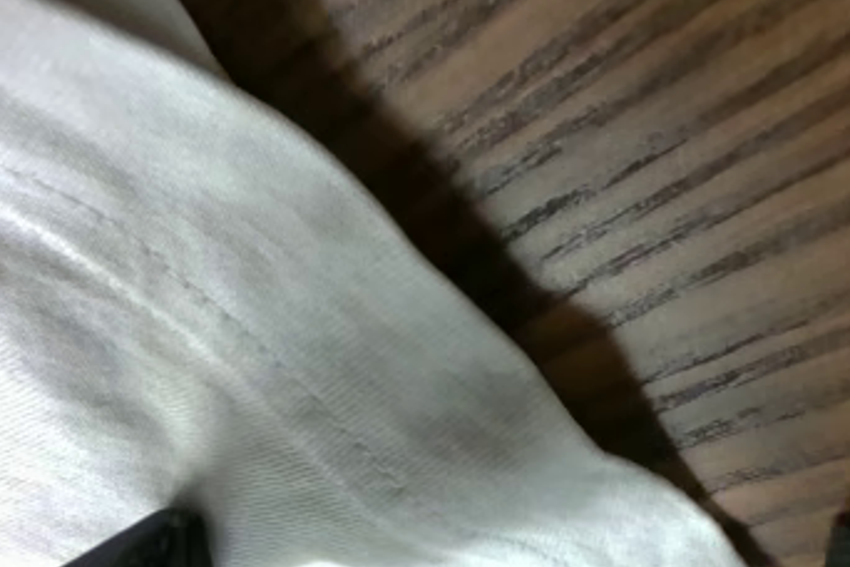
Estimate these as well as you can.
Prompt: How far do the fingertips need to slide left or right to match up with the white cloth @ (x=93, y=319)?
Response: Roughly 40 mm left.

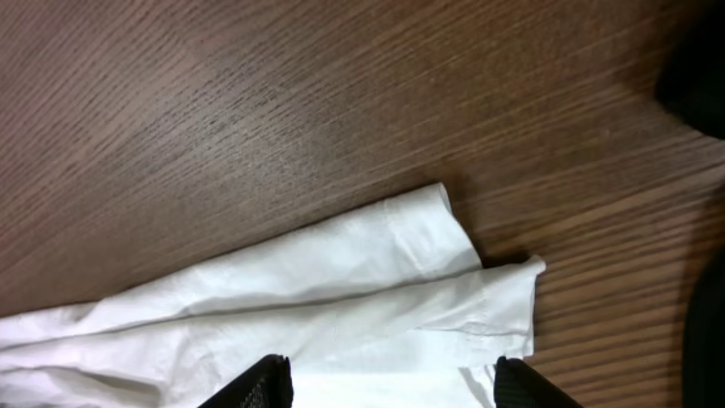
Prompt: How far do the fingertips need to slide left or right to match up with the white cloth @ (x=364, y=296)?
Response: Roughly 14 mm left.

